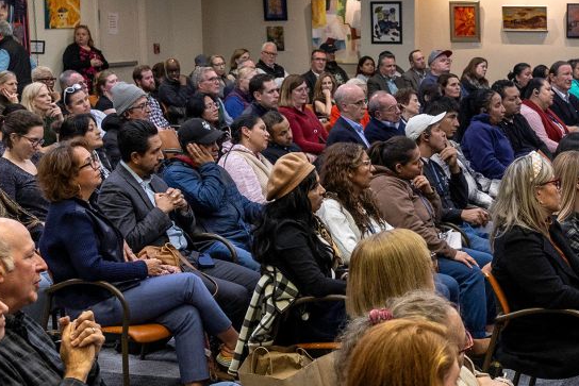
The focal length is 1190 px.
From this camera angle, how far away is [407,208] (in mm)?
6165

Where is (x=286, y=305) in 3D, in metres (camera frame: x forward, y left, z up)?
(4.87, 0.01, -0.46)

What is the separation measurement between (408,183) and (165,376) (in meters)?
1.62

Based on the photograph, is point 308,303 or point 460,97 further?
point 460,97

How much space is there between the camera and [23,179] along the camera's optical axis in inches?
265

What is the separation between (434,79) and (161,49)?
637cm

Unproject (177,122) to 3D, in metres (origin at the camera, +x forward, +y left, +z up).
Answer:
(12.40, 1.15, 0.72)

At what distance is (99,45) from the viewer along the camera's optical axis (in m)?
16.3

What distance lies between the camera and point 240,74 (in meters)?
12.3

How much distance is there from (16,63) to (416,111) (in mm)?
5929

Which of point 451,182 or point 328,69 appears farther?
point 328,69

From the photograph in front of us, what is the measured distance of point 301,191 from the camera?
5074mm

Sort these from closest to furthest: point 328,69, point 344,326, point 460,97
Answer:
point 344,326, point 460,97, point 328,69

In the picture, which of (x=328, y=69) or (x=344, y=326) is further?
(x=328, y=69)

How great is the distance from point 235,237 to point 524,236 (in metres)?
2.21

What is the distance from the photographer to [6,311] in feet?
11.0

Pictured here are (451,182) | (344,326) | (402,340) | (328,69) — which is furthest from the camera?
(328,69)

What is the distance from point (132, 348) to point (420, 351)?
394 centimetres

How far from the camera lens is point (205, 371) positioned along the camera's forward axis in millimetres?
5274

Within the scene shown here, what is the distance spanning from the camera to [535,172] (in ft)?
16.0

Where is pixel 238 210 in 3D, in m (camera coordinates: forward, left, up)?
(6.76, 0.28, -0.10)

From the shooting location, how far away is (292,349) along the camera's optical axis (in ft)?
15.8

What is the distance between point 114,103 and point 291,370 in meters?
4.54
